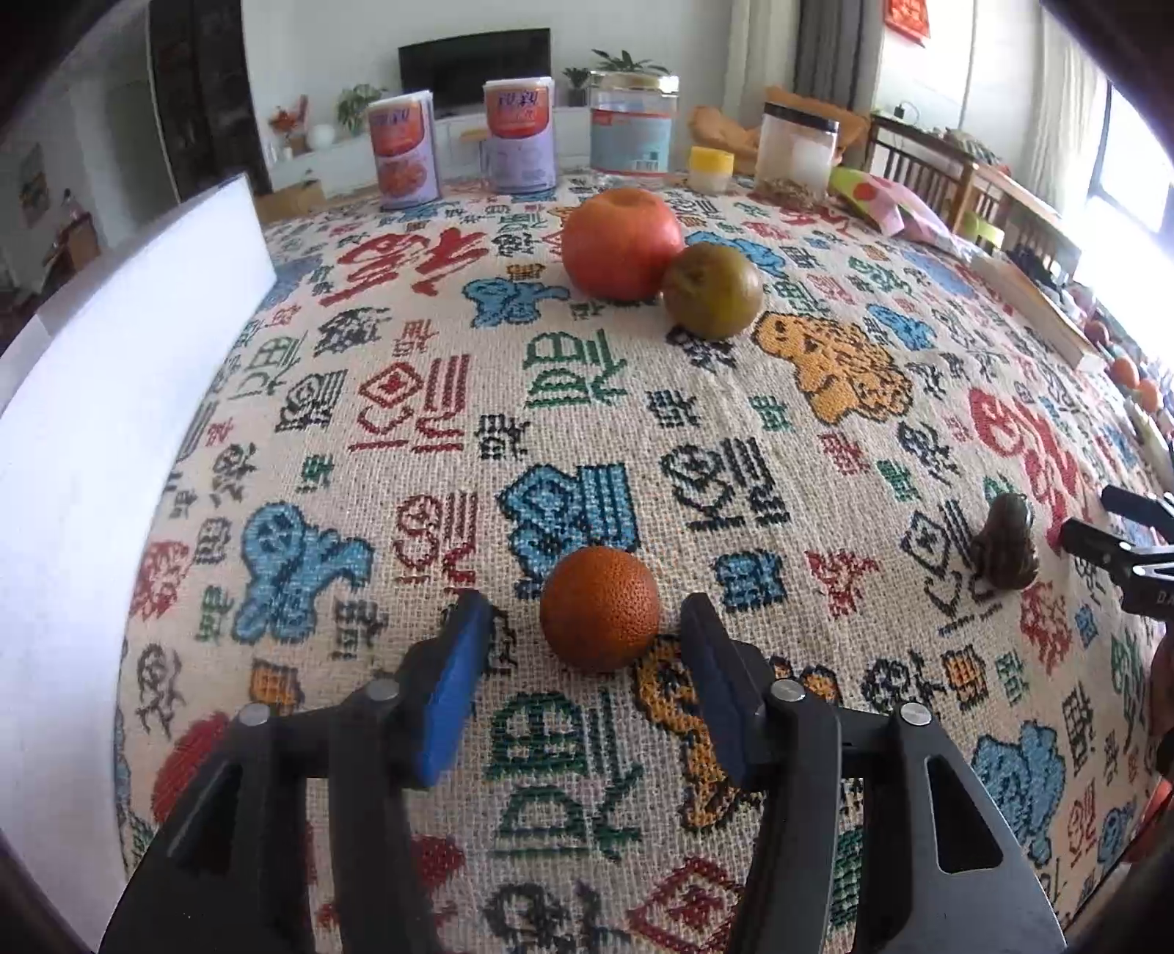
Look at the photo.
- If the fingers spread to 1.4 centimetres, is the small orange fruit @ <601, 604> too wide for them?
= yes
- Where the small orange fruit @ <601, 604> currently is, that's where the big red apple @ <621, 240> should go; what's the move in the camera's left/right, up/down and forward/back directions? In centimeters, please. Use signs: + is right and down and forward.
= -1.5, 14.3, -9.2
